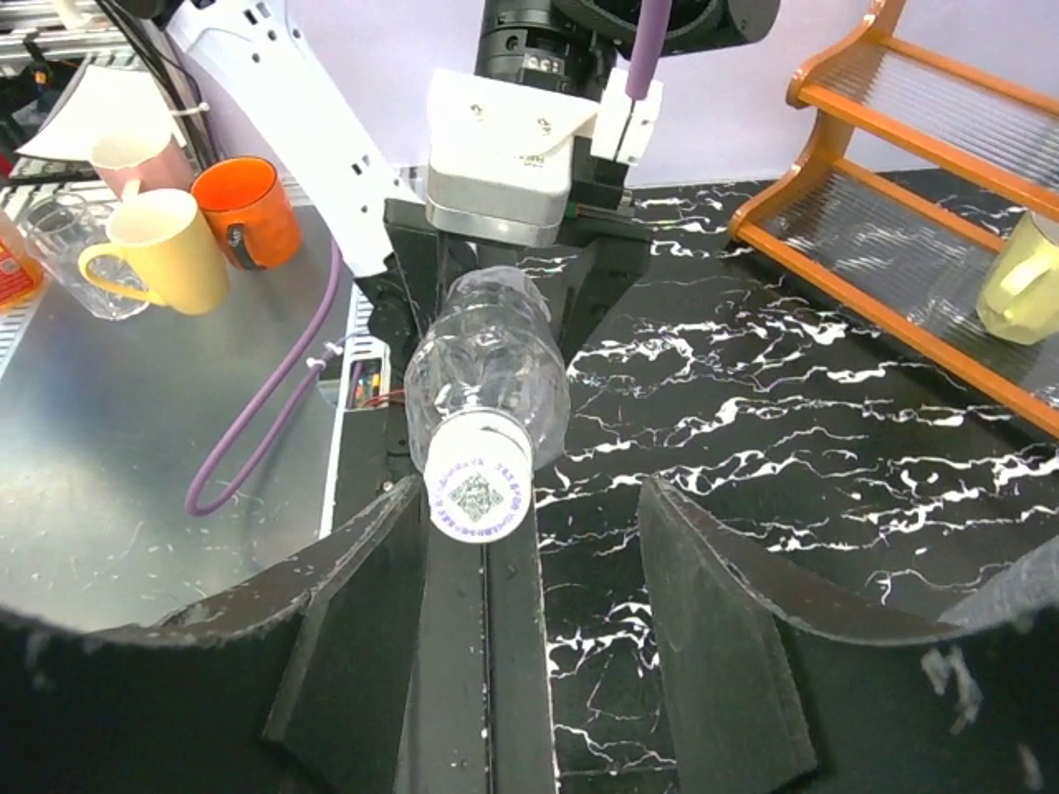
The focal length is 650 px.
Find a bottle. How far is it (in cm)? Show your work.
Pixel: (487, 389)
Endpoints: (408, 413), (567, 396)
Apparent size = √((567 - 408)² + (413 - 396)²) = 160 px
Actual size ≈ 5.5 cm
Depth = focal length × actual size / apparent size = 650 × 5.5 / 160 = 22.3 cm
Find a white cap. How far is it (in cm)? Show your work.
Pixel: (480, 455)
Endpoints: (478, 411), (478, 543)
Apparent size = 543 - 411 = 132 px
Actual size ≈ 3.8 cm
Depth = focal length × actual size / apparent size = 650 × 3.8 / 132 = 18.7 cm
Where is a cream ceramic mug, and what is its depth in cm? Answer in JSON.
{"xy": [159, 232], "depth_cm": 59.0}
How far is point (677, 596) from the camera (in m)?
0.107
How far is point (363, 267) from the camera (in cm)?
48.0
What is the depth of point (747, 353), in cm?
60.7
